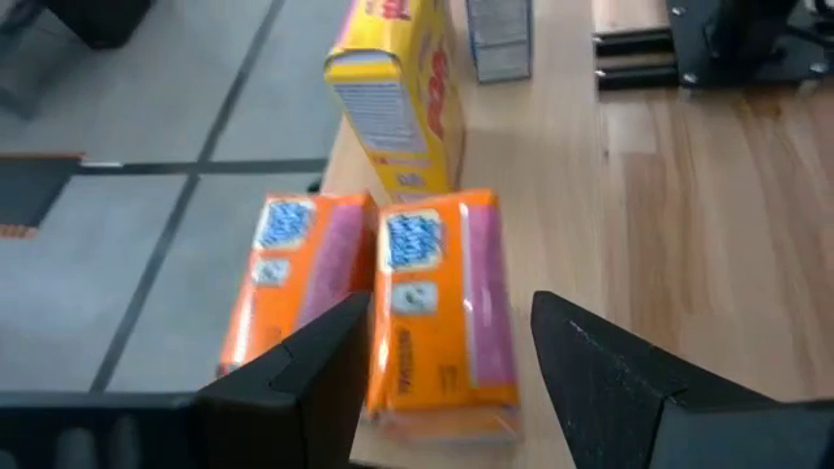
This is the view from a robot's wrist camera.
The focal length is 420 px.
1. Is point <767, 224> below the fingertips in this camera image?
no
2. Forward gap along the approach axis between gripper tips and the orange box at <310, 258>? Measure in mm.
31 mm
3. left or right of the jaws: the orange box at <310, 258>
left
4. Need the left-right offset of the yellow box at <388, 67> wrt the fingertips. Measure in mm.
left 24 mm
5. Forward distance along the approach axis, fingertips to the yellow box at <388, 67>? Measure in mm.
96 mm
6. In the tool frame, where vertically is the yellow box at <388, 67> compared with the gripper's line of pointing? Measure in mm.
up 63 mm
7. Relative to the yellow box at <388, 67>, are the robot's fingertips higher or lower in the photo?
lower
